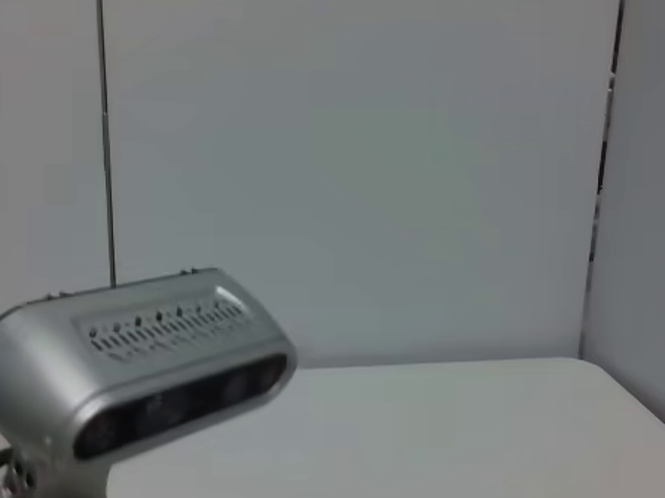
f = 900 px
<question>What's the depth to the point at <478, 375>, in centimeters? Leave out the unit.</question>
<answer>72.4</answer>
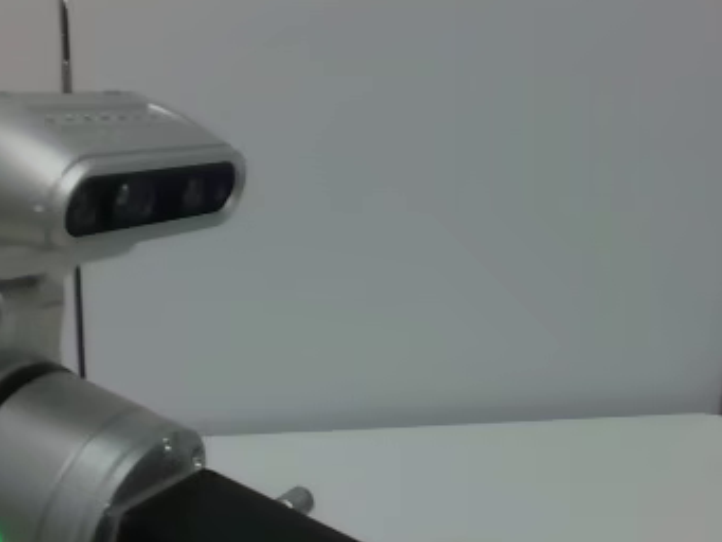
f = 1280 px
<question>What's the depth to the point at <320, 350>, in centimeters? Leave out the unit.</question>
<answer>74.0</answer>
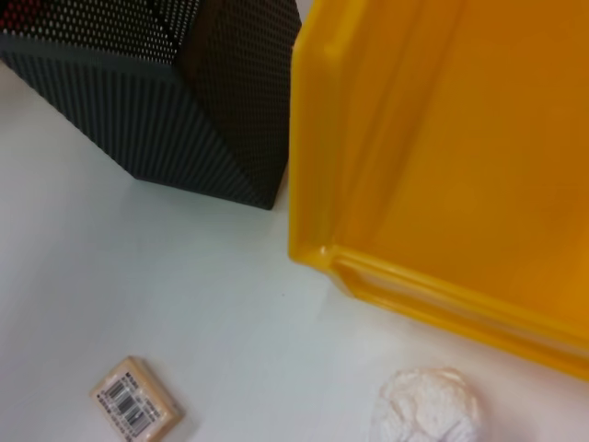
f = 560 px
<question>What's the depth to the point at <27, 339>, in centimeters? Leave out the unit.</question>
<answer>24.4</answer>
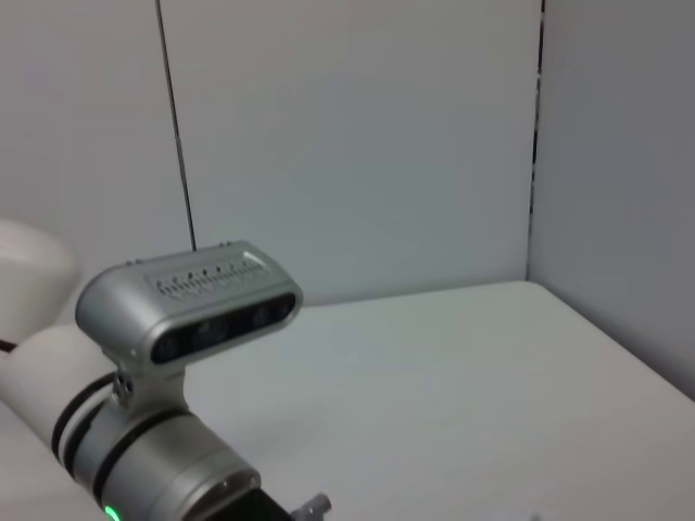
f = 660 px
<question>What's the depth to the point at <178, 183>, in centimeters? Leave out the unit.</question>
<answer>67.5</answer>
